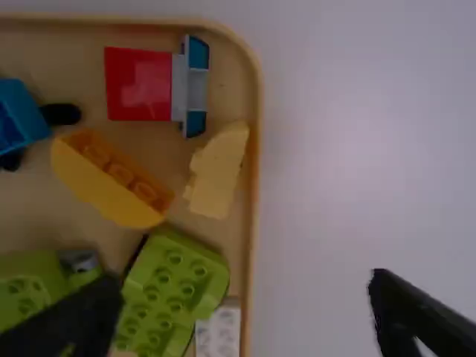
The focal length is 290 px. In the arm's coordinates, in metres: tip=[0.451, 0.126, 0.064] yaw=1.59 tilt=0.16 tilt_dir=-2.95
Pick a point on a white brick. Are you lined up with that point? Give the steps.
White brick: pixel (218, 331)
Where the gripper would land: (249, 198)
Gap right in the picture: about -0.022 m
Gap up in the picture: about -0.097 m
Picture right, in the arm's axes = (cos(yaw), sin(yaw)) = (cos(1.59), sin(1.59)) = (-0.019, 1.000)
Picture up, in the arm's axes = (-sin(yaw), cos(yaw)) = (-1.000, -0.019)
Move = gap right * picture right + gap up * picture up = -0.022 * (-0.019, 1.000) + (-0.097) * (-1.000, -0.019) = (0.097, -0.020) m
Goal = tip + move = (0.451, 0.126) + (0.097, -0.020) = (0.548, 0.106) m
Length of the move = sqrt(0.097^2 + (-0.020)^2) = 0.099 m
Lined up (within 0.02 m)? 0.099 >= 0.02, so no
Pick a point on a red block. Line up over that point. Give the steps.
Red block: pixel (139, 84)
Where the gripper would land: (249, 198)
Gap right in the picture: about -0.049 m
Gap up in the picture: about 0.065 m
Picture right, in the arm's axes = (cos(yaw), sin(yaw)) = (cos(1.59), sin(1.59)) = (-0.019, 1.000)
Picture up, in the arm's axes = (-sin(yaw), cos(yaw)) = (-1.000, -0.019)
Move = gap right * picture right + gap up * picture up = -0.049 * (-0.019, 1.000) + 0.065 * (-1.000, -0.019) = (-0.064, -0.050) m
Goal = tip + move = (0.451, 0.126) + (-0.064, -0.050) = (0.387, 0.076) m
Length of the move = sqrt((-0.064)^2 + (-0.050)^2) = 0.081 m
Already lined up (within 0.02 m)? 0.081 >= 0.02, so no
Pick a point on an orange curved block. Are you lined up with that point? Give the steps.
Orange curved block: pixel (111, 178)
Where the gripper would land: (249, 198)
Gap right in the picture: about -0.066 m
Gap up in the picture: about 0.022 m
Picture right, in the arm's axes = (cos(yaw), sin(yaw)) = (cos(1.59), sin(1.59)) = (-0.019, 1.000)
Picture up, in the arm's axes = (-sin(yaw), cos(yaw)) = (-1.000, -0.019)
Move = gap right * picture right + gap up * picture up = -0.066 * (-0.019, 1.000) + 0.022 * (-1.000, -0.019) = (-0.021, -0.066) m
Goal = tip + move = (0.451, 0.126) + (-0.021, -0.066) = (0.430, 0.060) m
Length of the move = sqrt((-0.021)^2 + (-0.066)^2) = 0.069 m
Lined up (within 0.02 m)? 0.069 >= 0.02, so no
